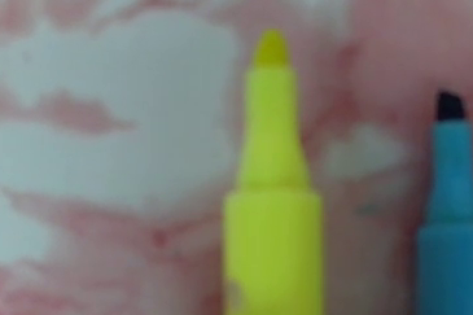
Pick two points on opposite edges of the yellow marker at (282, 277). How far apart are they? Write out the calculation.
Real size ≈ 1.5 cm
Edges: (226, 279), (322, 277)
Size in pixels = √((322 − 226)² + (279 − 277)²) = 96 px
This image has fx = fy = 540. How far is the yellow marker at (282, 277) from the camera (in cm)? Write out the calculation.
Distance from the camera = focal length × real size ÷ size in pixels = 540 × 1.5 ÷ 96 = 8.4 cm
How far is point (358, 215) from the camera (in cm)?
10.5
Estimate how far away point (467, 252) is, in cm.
9.2
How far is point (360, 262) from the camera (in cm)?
10.3
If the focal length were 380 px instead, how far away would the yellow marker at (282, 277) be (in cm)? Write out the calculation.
Distance from the camera = focal length × real size ÷ size in pixels = 380 × 1.5 ÷ 96 = 5.9 cm
